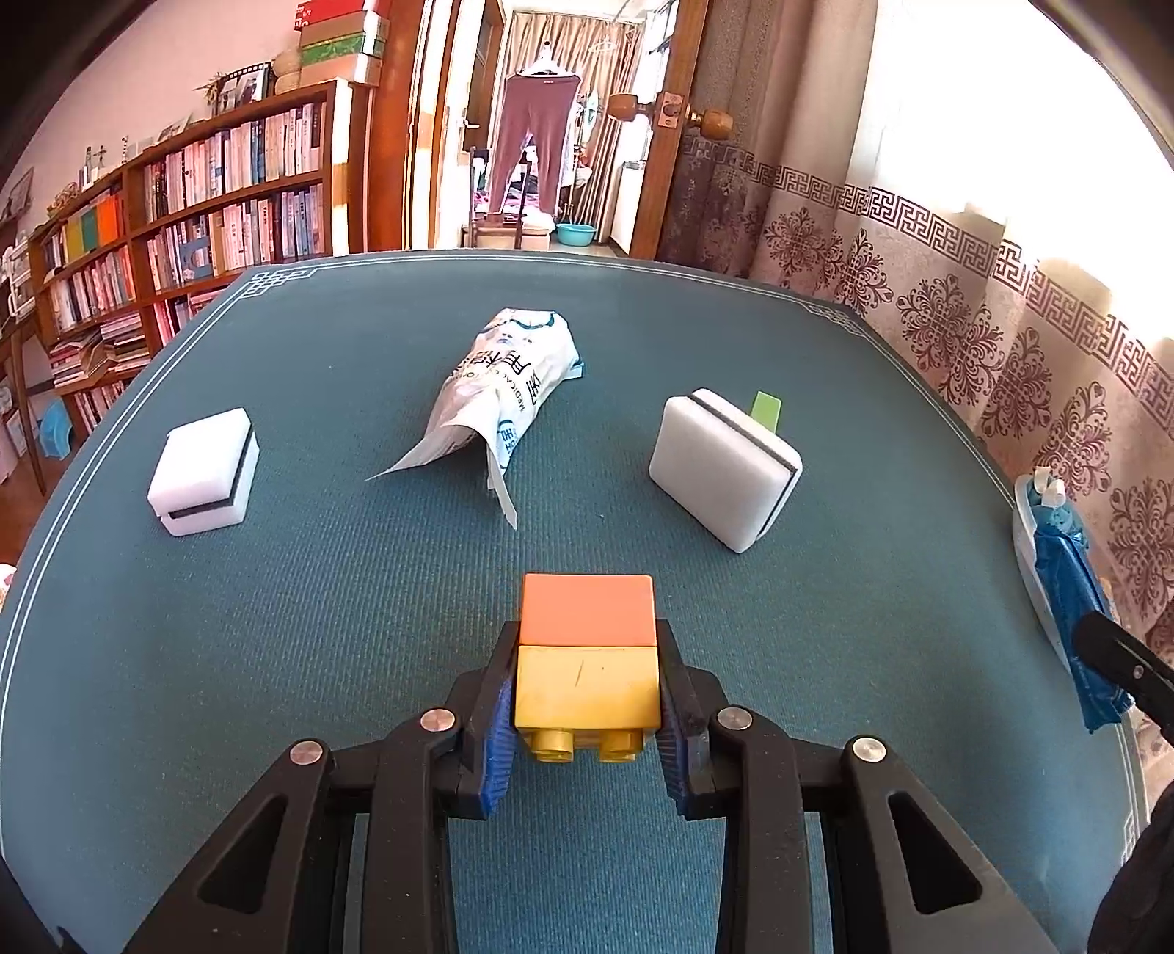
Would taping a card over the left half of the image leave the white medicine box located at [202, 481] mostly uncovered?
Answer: no
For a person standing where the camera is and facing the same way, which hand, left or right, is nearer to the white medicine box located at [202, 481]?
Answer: left
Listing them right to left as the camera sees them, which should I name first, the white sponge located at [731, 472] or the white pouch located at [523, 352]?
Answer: the white sponge
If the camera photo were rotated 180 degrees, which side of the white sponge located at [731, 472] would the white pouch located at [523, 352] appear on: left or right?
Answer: right
